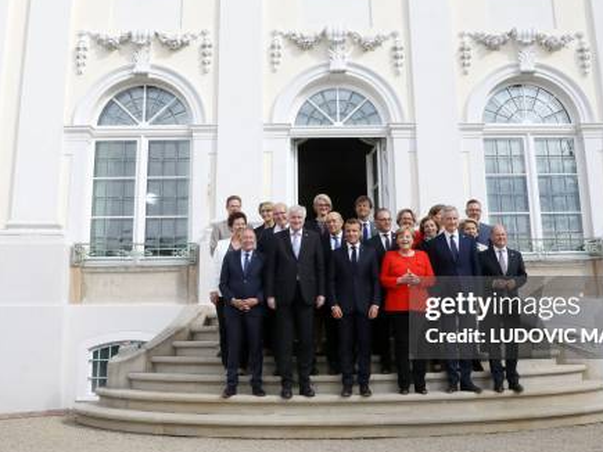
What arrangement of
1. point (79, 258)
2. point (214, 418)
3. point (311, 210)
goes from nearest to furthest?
1. point (214, 418)
2. point (79, 258)
3. point (311, 210)

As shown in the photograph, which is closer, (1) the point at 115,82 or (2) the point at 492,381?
(2) the point at 492,381

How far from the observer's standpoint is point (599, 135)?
33.1 feet

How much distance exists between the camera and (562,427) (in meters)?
6.20

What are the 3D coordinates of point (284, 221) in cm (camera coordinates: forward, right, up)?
(687, -18, 5)

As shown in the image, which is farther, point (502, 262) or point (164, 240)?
point (164, 240)

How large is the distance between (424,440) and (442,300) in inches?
57.7

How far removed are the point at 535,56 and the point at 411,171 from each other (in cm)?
298

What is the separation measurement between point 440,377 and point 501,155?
5.00 metres

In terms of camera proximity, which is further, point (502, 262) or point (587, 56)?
point (587, 56)

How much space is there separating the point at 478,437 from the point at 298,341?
1.99 metres

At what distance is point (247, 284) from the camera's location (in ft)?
21.2

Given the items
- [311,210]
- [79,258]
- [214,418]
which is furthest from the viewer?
[311,210]

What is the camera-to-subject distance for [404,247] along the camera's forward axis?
21.2 ft

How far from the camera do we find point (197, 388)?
22.8 ft

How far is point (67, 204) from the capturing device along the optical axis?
32.7 ft

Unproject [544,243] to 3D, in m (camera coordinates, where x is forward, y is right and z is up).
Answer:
(9.82, 3.90, -0.28)

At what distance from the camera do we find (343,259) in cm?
647

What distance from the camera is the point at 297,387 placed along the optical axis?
666cm

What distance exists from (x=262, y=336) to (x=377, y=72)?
217 inches

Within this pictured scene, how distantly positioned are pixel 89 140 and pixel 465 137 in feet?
20.0

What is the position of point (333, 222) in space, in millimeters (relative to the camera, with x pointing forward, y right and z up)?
(6667, 344, 37)

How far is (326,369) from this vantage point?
23.6 feet
